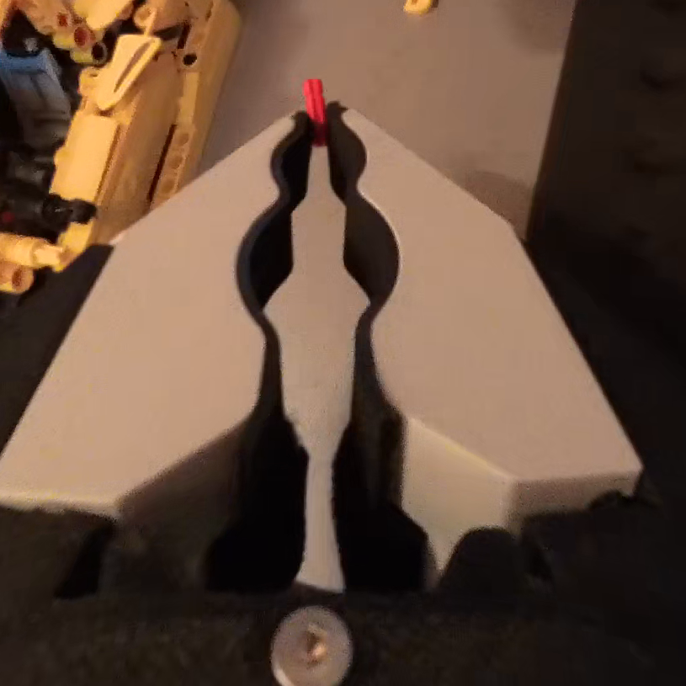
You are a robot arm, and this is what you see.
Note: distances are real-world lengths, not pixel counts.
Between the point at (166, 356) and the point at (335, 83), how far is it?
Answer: 143 millimeters
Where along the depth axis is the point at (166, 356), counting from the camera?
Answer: 80 millimeters
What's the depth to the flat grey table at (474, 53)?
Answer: 182 millimeters
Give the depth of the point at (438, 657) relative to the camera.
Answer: 57 millimeters
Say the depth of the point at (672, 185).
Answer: 140 millimeters
